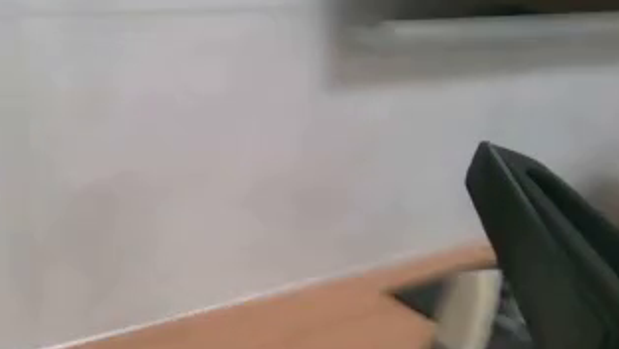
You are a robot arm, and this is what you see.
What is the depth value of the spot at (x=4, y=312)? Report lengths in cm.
Approx. 71.0 centimetres
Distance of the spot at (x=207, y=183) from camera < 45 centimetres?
No
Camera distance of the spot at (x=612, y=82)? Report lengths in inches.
Approx. 53.6 inches
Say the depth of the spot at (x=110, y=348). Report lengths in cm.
Approx. 77.2 centimetres
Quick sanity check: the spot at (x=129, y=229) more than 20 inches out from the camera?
Yes
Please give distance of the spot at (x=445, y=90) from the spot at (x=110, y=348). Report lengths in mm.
Approx. 656 millimetres
